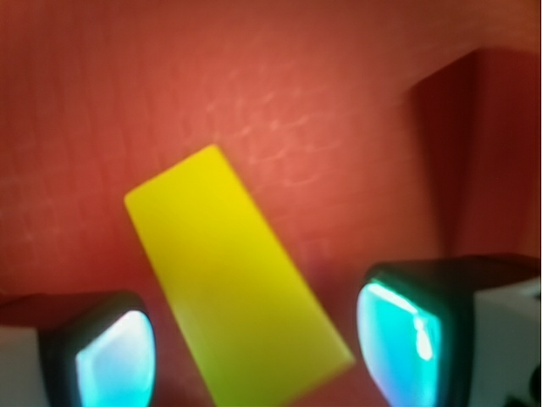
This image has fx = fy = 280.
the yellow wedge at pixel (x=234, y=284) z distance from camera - 2.5 in
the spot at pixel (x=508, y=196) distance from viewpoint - 3.0 in
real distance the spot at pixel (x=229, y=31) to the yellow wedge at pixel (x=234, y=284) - 2.9 in
